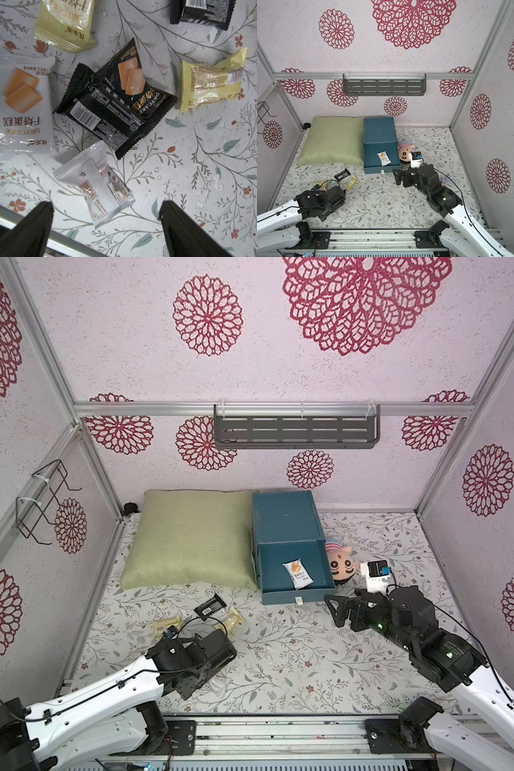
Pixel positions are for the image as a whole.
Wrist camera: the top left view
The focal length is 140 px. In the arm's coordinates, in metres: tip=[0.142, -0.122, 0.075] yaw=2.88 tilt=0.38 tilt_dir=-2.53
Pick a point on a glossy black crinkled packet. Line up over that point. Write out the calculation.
Glossy black crinkled packet: pixel (110, 106)
Where the gripper would land: (96, 168)
Error right in the image ≈ 0.014 m
Error up in the image ≈ 0.060 m
Image right, in the arm's axes = (cos(yaw), sin(yaw)) = (cos(2.88), sin(2.88)) = (-0.966, 0.259)
Image up, in the arm's axes = (-sin(yaw), cos(yaw)) = (-0.259, -0.966)
Move = error right × image right + error up × image up = 0.014 × (-0.966, 0.259) + 0.060 × (-0.259, -0.966) = (-0.029, -0.054) m
Target = tip + move = (0.142, -0.122) + (-0.029, -0.054) = (0.113, -0.176) m
Distance to move = √((-0.029)² + (-0.054)²) = 0.061 m
Lined up before moving (within 0.02 m)? 0.061 ≥ 0.02, so no
